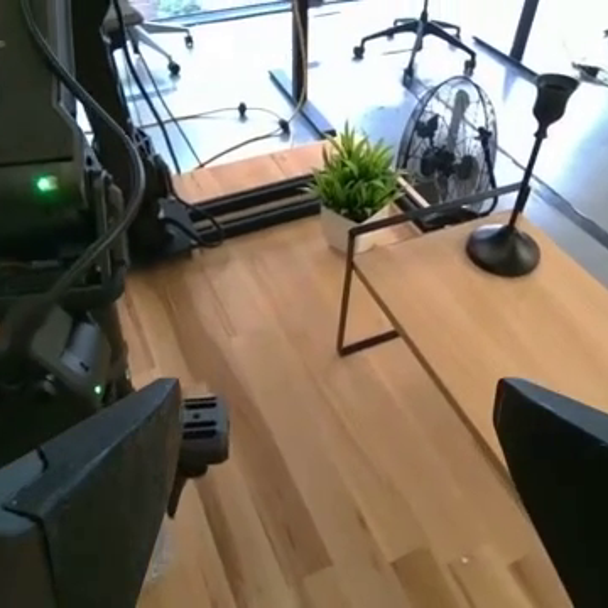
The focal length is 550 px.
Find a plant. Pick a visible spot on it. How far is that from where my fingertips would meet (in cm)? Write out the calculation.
Where the fingertips would meet: at (350, 397), depth ≈ 10.9 cm
Plant: at (357, 179), depth ≈ 65.8 cm
Forward = object depth - fingertip depth = 65.8 - 10.9 = 54.9 cm
Right of the fingertips ≈ 6.1 cm
Down from the fingertips ≈ -16.8 cm
Total distance = √(forward² + right² + down²) = √(54.9² + 6.1² + (-16.8)²) = 57.7 cm
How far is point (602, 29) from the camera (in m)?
3.48
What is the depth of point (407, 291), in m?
0.49
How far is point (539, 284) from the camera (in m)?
0.50
